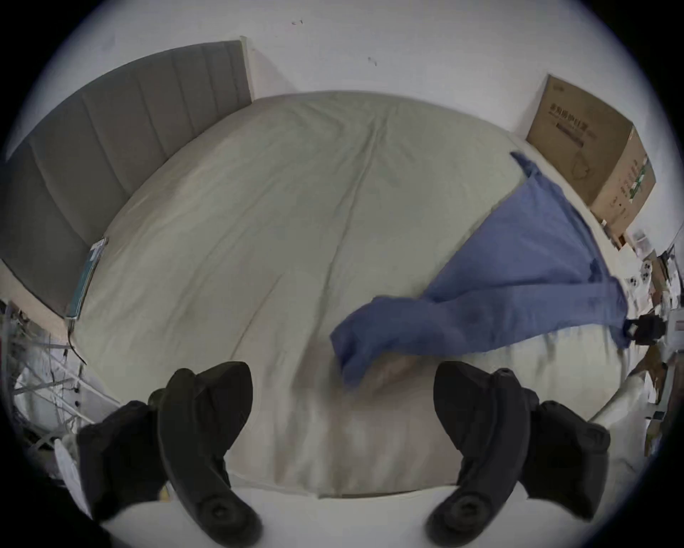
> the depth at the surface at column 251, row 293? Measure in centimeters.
16.3
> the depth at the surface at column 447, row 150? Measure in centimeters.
32.7
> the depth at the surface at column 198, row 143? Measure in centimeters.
39.4
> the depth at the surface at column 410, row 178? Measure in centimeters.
25.4
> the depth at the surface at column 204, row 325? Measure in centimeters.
14.5
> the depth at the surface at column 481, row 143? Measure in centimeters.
39.2
